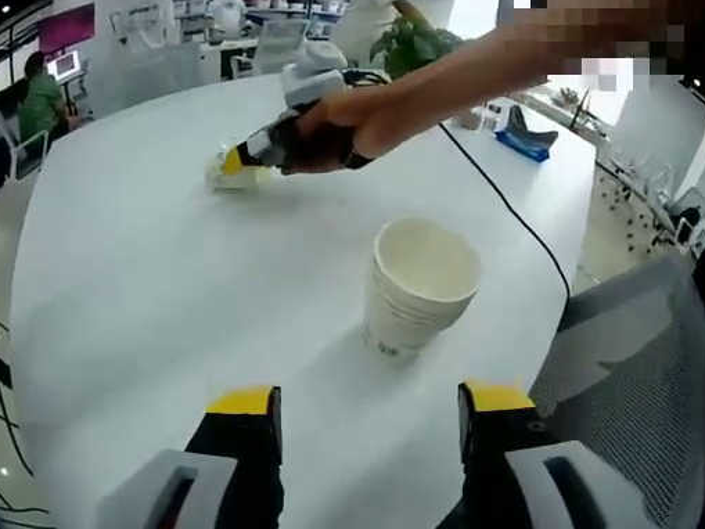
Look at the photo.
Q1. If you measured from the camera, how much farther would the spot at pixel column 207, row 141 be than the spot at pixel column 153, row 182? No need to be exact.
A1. 11 centimeters

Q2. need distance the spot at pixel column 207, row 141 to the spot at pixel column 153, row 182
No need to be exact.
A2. 16 centimeters

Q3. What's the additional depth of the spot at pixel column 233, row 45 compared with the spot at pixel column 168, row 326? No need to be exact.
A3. 191 centimeters

